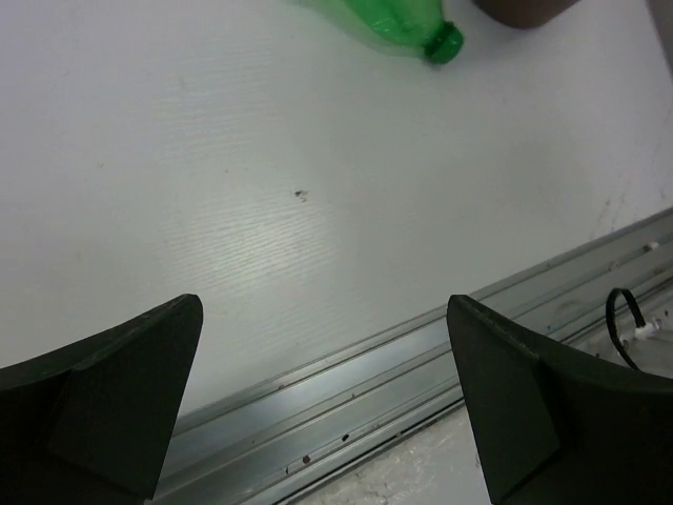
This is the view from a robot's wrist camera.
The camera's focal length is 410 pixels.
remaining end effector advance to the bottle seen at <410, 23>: 27 cm
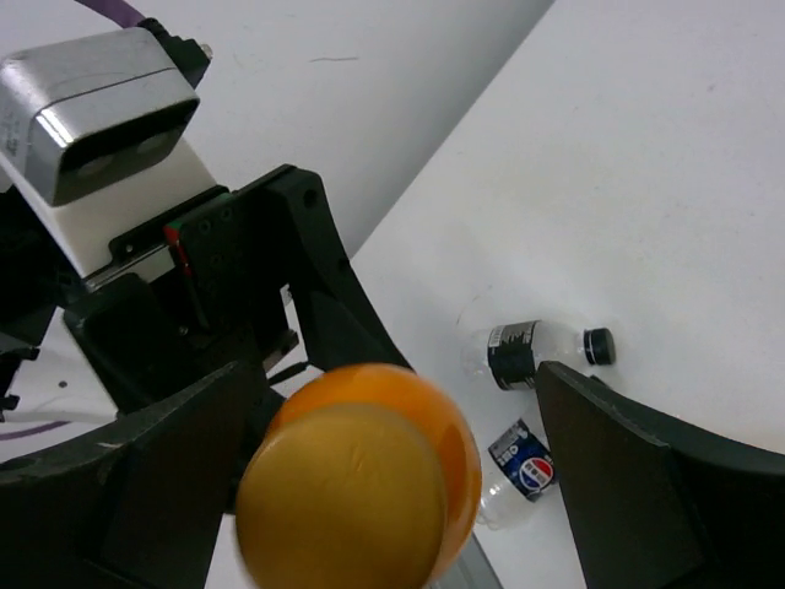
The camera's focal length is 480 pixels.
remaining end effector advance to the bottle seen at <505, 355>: 17 cm
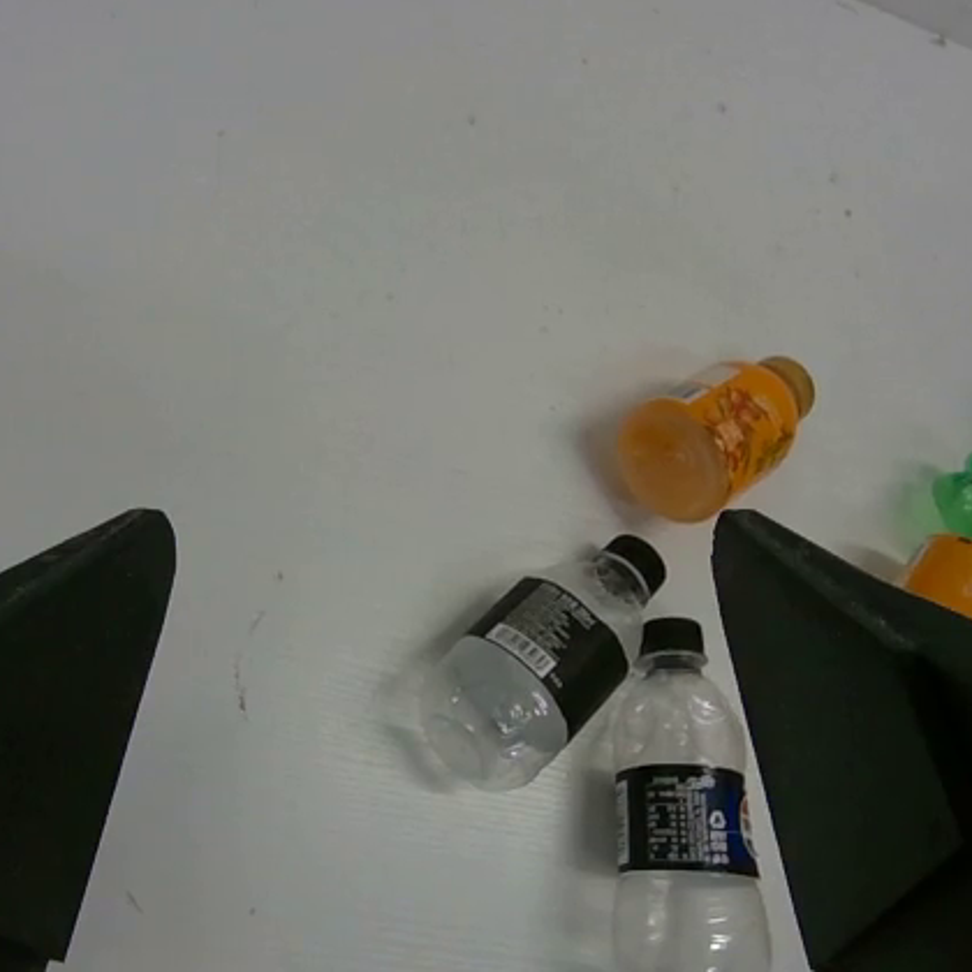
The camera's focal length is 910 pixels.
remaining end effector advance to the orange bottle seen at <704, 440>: 17 cm
